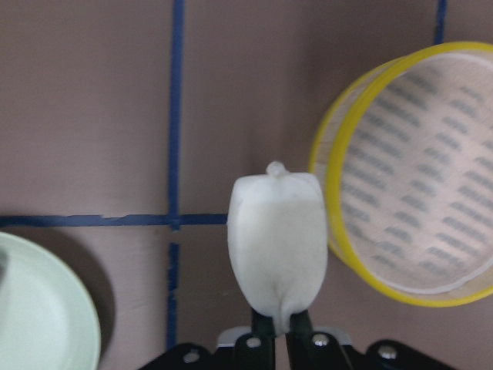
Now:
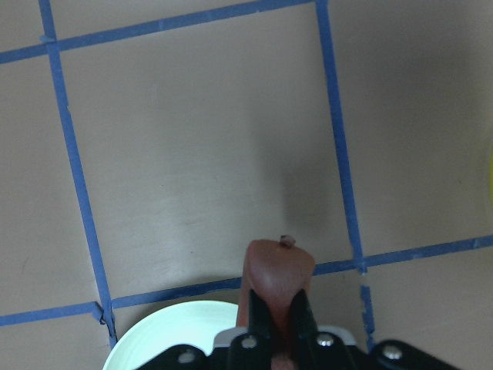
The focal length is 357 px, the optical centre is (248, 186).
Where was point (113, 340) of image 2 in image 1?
out of view
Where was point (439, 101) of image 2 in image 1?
[275, 78]
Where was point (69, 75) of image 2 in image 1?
out of view
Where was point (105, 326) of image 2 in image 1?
out of view
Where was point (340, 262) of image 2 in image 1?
[153, 215]
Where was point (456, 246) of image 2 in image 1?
hidden
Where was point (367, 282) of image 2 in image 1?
[178, 240]
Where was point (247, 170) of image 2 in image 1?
[71, 103]
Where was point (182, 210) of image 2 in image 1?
out of view
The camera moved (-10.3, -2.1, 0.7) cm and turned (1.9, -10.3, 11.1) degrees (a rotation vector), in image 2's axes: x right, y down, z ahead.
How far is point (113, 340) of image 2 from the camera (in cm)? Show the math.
Match in image 1: out of view, so can't triangulate
Depth by eye ≈ 33.9 cm
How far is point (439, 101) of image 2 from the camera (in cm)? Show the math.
Match in image 1: (275, 78)
Lens distortion: small
Corrected for the turn = (275, 78) rotated by (-1.9, 10.3, -11.1) degrees = (319, 79)
Parallax in x = 319 - 439 = -120 px
Pixels from centre = 319 - 248 = 71 px
Depth = (focal length · move right - pixels from centre · move ahead) / parallax = (357 · (-10.3) - 71 · 0.7) / (-120) = (-3677.1 - 49.7) / (-120) = -3726.8 / (-120) = 31.1 cm
